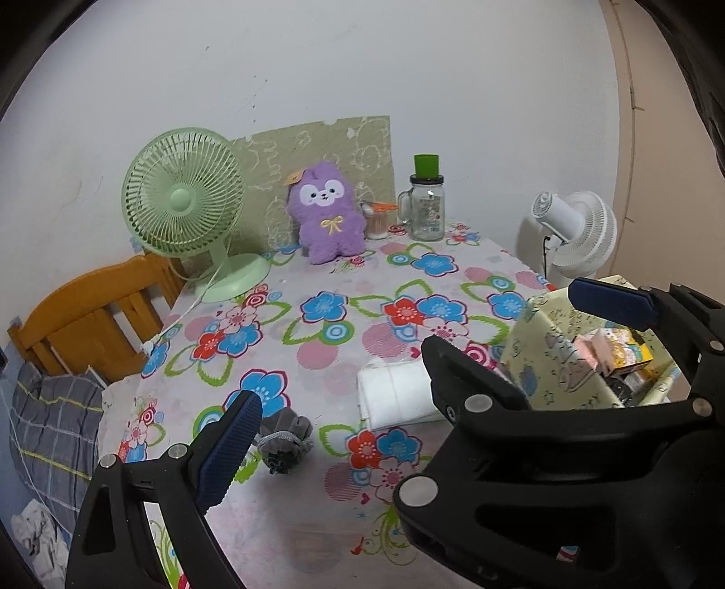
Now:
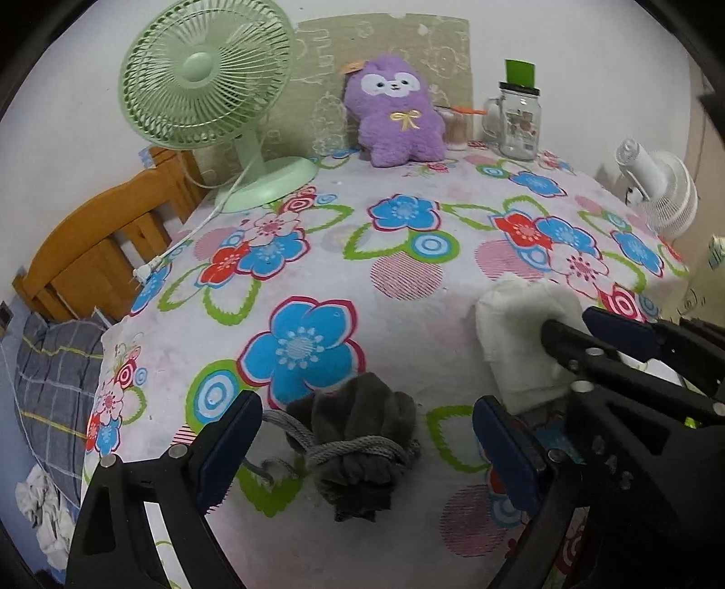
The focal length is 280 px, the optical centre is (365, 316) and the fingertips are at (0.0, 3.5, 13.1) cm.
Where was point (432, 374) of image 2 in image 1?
[325, 409]
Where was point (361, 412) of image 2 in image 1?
[280, 423]
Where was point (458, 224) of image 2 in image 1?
[357, 314]
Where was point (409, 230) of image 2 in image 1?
[324, 321]
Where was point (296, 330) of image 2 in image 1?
[254, 388]
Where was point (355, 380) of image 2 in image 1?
[280, 410]
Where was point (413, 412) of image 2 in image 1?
[309, 425]
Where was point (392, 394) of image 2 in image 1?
[297, 416]
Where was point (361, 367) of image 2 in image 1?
[288, 406]
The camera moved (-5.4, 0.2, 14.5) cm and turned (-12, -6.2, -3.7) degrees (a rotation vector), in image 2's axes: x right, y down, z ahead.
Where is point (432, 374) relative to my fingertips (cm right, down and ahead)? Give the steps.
Same point in image 1: (325, 409)
Lens distortion: too large to triangulate
Depth by eye ≈ 15.2 cm
Right of the camera = (x - centre x) · depth / focal length = (432 - 365) · 15.2 / 280 = 3.6 cm
Down from the camera = (y - centre y) · depth / focal length = (374 - 316) · 15.2 / 280 = 3.1 cm
From the fingertips = (right, down, depth) - fingertips = (3.6, 3.1, 15.2) - (0.0, 3.5, 13.1) = (3.6, -0.4, 2.1) cm
If I closed now, would that point be between the fingertips? no
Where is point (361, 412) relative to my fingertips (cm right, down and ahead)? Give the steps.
Same point in image 1: (280, 423)
Lens distortion: too large to triangulate
Depth by eye ≈ 11.2 cm
Right of the camera ≈ -0.2 cm
Down from the camera ≈ 4.0 cm
From the fingertips = (right, down, depth) - fingertips = (-0.2, 4.0, 11.2) - (0.0, 3.5, 13.1) = (-0.2, 0.5, -1.9) cm
If I closed now, would that point be between the fingertips? yes
